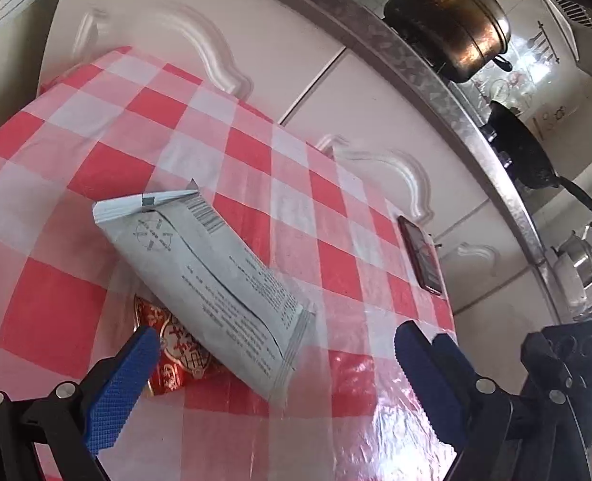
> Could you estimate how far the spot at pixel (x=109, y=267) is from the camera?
about 14.9 centimeters
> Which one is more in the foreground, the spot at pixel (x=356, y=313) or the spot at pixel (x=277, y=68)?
the spot at pixel (x=356, y=313)
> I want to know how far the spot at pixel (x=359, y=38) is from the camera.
about 28.5 centimeters
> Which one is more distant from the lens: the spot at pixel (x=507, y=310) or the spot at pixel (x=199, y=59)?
the spot at pixel (x=507, y=310)
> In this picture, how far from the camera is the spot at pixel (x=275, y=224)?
about 26.6 centimeters
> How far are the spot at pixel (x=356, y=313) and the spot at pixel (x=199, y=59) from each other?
about 35.8 centimeters
